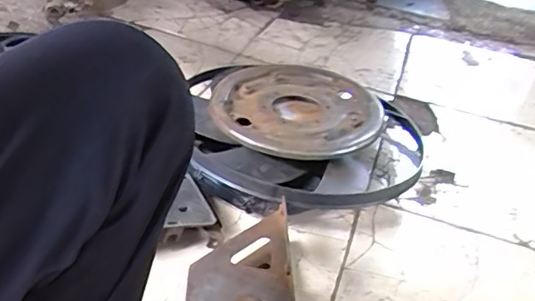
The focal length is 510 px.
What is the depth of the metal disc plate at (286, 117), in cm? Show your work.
Edges: (210, 97), (382, 127)
True size ≈ 30.8 cm
Size in pixels = √((382 - 210)² + (127 - 97)²) = 175 px
Distance from the camera = focal length · true size / size in pixels = 510 · 30.8 / 175 = 89.8 cm
